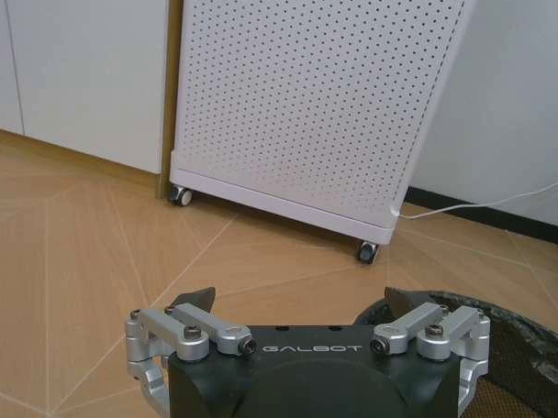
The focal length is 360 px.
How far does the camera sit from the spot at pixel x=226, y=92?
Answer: 78.7 cm
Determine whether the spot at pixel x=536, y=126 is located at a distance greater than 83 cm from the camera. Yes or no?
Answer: Yes
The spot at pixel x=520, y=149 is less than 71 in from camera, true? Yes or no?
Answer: Yes
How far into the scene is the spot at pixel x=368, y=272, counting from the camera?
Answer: 82.5 cm
